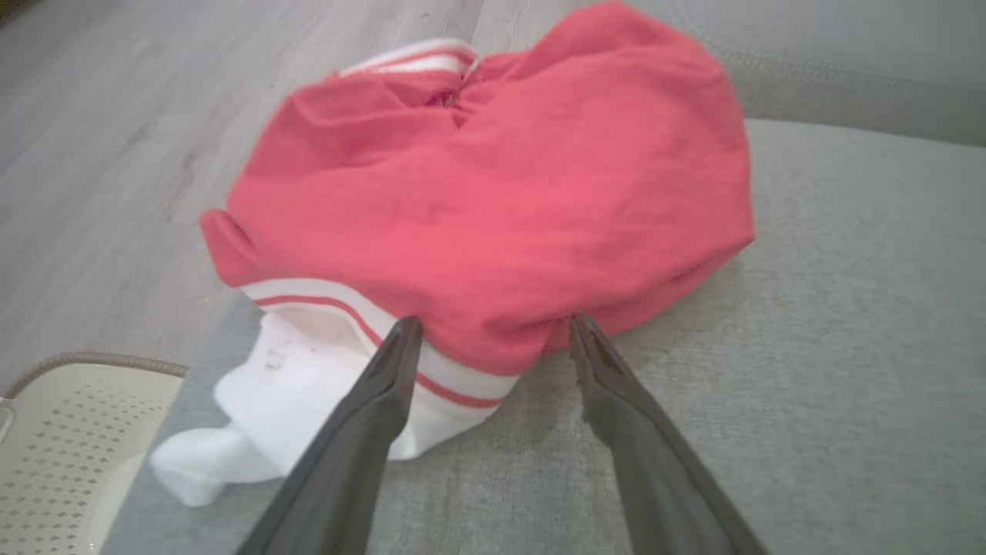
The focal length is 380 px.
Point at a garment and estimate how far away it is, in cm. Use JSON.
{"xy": [494, 197], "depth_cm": 12.1}
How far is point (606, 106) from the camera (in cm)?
12.9
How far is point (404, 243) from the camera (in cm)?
11.4
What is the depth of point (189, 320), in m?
0.569
